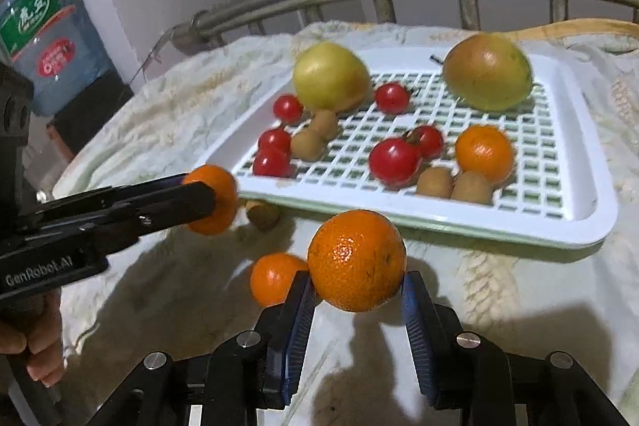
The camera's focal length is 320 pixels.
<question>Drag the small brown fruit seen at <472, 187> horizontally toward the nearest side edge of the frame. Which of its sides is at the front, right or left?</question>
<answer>Right</answer>
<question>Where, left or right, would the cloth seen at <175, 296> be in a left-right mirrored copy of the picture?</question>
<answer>Right</answer>
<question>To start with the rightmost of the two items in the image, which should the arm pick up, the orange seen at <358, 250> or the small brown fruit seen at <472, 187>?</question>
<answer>The small brown fruit</answer>
